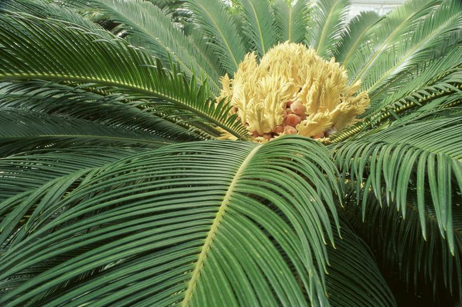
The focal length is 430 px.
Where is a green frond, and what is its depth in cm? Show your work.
Location: (355, 35)
Opposite edges: (336, 61), (372, 11)
Size in pixels = sqrt((372 - 336)**2 + (61 - 11)**2) = 62 px
Physical size ~ 20.0 cm
Depth = focal length * physical size / size in pixels = 430 * 20.0 / 62 = 138.7 cm
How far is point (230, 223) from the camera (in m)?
0.55
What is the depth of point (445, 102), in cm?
88.0
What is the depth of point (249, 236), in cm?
53.4
